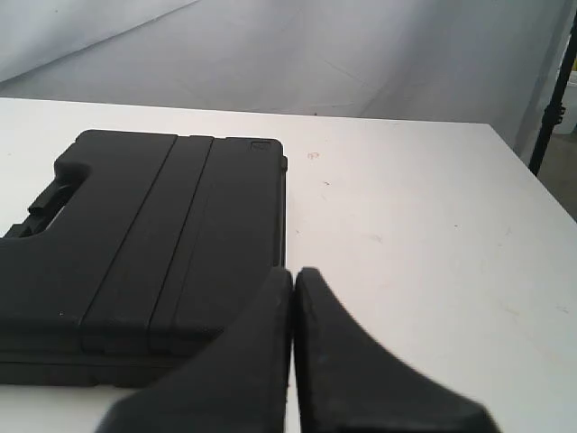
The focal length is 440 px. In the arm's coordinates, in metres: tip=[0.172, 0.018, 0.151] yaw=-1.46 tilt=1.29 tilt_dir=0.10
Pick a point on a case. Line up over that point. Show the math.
Case: at (144, 244)
Where the gripper would land: below the image
Offset right in the image ≈ -0.096 m
Offset up in the image ≈ 0.165 m
Image right, in the arm's axes = (cos(yaw), sin(yaw)) = (cos(-1.46), sin(-1.46)) = (0.111, -0.994)
Image up, in the arm's axes = (-sin(yaw), cos(yaw)) = (0.994, 0.111)
Move = offset right × image right + offset up × image up = -0.096 × (0.111, -0.994) + 0.165 × (0.994, 0.111) = (0.153, 0.114) m
Goal = tip + move = (0.172, 0.018) + (0.153, 0.114) = (0.325, 0.132) m
Distance to move = √(0.153² + 0.114²) = 0.191 m
Lined up before the move (within 0.02 m)? 0.191 ≥ 0.02, so no
